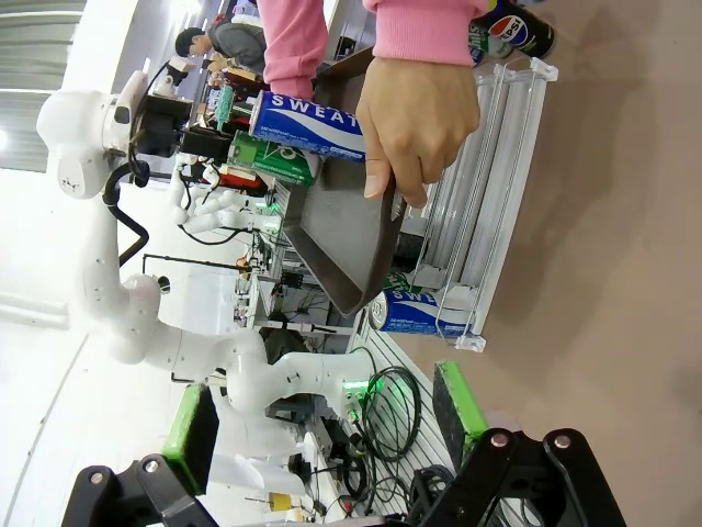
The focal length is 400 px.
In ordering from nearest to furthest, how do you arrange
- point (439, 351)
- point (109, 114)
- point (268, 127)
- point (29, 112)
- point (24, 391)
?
point (268, 127), point (109, 114), point (439, 351), point (24, 391), point (29, 112)

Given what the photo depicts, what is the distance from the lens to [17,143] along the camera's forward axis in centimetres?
288.2

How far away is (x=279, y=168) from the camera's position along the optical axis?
549mm

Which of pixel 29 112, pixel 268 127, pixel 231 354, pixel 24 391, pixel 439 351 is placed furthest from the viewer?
pixel 29 112

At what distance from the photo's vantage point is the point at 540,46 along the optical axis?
411 mm

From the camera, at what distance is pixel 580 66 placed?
1.222ft

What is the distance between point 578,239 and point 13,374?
13.791 ft

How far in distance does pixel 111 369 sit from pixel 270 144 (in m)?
3.87

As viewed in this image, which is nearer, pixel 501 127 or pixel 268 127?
pixel 268 127

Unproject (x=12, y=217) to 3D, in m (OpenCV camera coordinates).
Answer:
(-3.595, -0.576, 3.101)

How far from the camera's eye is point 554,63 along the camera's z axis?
0.41 m

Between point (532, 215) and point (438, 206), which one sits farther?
point (438, 206)

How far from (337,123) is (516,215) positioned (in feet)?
0.80

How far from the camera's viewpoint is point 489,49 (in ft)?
1.63

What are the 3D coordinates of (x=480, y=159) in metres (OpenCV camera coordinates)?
(0.185, -0.160, 0.534)

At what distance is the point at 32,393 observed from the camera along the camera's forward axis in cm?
259.0

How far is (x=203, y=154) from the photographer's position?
488mm

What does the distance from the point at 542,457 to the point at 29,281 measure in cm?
487.5

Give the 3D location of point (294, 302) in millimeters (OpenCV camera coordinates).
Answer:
(-485, 258, 3379)

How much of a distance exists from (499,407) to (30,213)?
4562 millimetres

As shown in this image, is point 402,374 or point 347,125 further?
point 402,374

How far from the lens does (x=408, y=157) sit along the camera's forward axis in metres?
0.31

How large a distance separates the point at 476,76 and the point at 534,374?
0.45 metres
